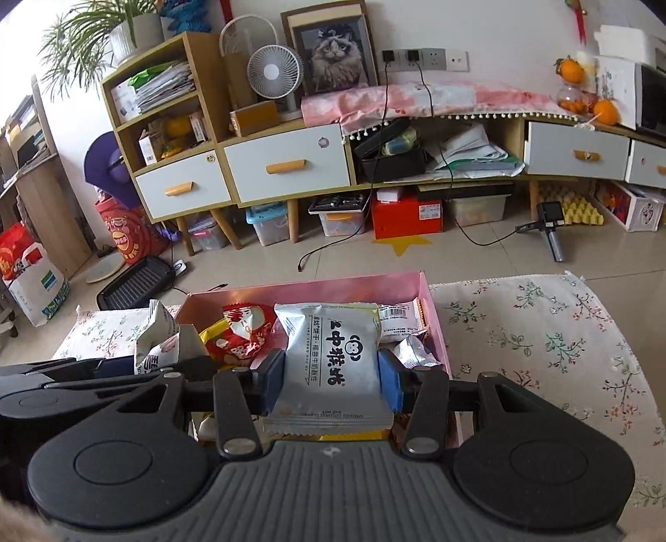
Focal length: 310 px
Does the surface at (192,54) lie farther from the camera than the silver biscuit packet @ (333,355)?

Yes

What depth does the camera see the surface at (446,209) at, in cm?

96 cm

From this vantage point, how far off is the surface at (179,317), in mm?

292 mm

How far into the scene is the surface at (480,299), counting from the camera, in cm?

29 cm

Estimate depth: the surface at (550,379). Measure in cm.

21 cm

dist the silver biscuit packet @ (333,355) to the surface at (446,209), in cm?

96 cm

